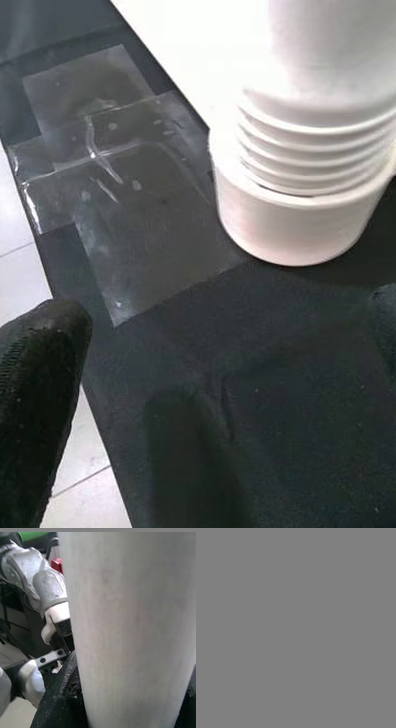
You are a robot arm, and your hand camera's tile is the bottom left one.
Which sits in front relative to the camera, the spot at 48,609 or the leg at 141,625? leg at 141,625
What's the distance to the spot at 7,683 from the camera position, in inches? 11.4
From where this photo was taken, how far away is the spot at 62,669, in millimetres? 73
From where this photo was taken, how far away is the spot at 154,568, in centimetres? 4.3
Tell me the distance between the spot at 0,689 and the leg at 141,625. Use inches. 11.9
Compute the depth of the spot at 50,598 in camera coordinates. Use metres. 0.238
